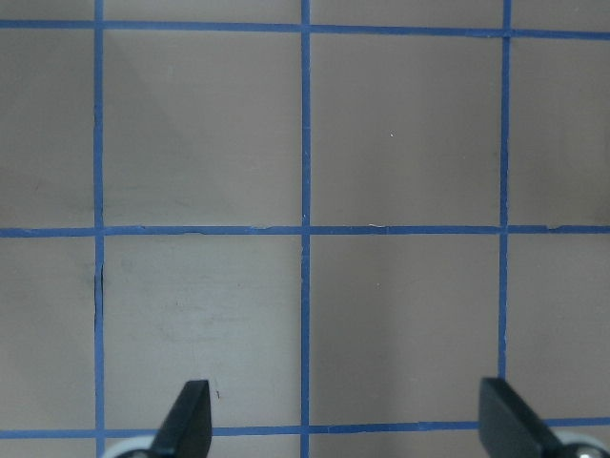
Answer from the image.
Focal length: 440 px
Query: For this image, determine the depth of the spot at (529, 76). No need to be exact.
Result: around 0.54 m
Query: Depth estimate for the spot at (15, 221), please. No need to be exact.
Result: around 0.51 m
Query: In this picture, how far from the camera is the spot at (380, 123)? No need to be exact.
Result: around 0.53 m
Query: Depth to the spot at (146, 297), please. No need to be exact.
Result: around 0.52 m
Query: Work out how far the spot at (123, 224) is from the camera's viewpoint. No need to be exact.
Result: around 0.51 m
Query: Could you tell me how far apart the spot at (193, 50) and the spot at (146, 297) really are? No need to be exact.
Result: around 0.29 m
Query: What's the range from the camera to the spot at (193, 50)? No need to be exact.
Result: around 0.52 m
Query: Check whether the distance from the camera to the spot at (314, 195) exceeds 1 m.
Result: no
